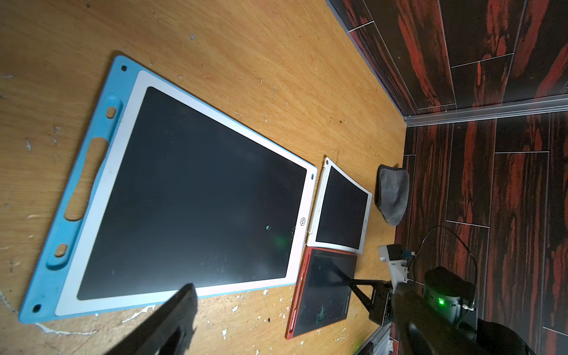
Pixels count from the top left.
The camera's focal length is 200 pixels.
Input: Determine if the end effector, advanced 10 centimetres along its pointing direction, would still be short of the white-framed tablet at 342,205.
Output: yes
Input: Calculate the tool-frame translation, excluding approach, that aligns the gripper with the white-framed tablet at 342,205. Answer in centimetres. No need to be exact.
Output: right by 12, down by 16
